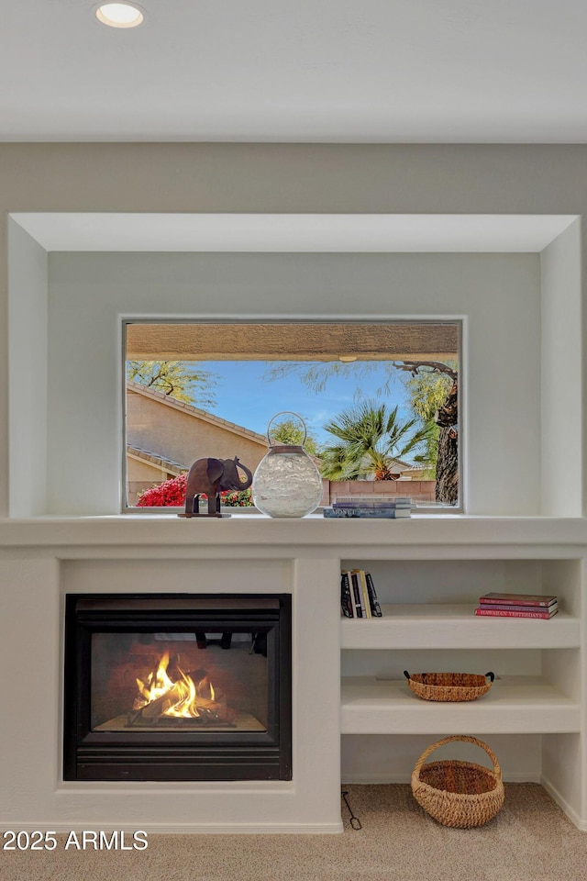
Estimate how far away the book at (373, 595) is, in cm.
286.5
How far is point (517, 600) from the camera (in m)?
2.859
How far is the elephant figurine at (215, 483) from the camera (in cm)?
296.5
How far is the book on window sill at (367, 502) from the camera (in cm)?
291.6
